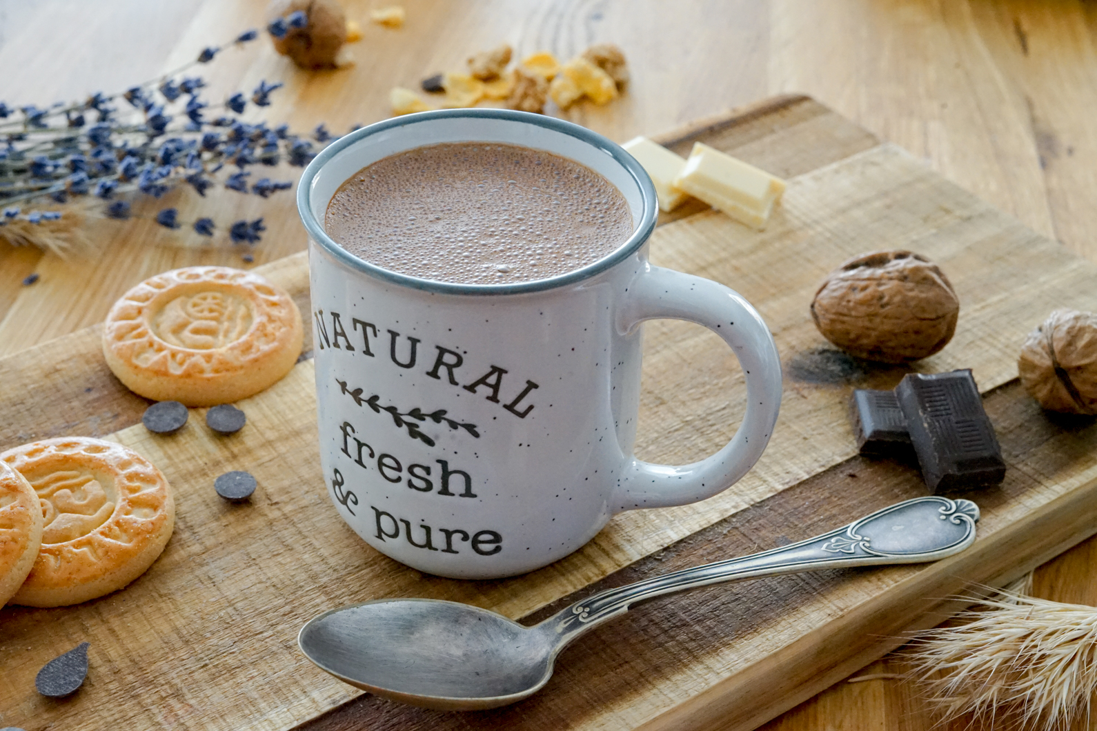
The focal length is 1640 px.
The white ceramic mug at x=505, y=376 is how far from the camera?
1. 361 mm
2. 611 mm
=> 1. 361 mm
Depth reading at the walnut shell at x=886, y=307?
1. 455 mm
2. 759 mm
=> 1. 455 mm
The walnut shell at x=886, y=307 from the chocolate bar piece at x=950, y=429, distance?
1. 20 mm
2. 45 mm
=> 2. 45 mm
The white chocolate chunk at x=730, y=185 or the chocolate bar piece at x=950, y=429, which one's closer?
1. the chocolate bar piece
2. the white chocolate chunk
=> 1. the chocolate bar piece
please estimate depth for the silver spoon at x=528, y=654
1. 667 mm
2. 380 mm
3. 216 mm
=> 2. 380 mm
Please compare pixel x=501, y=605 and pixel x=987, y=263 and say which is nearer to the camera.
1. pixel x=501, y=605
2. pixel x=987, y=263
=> 1. pixel x=501, y=605
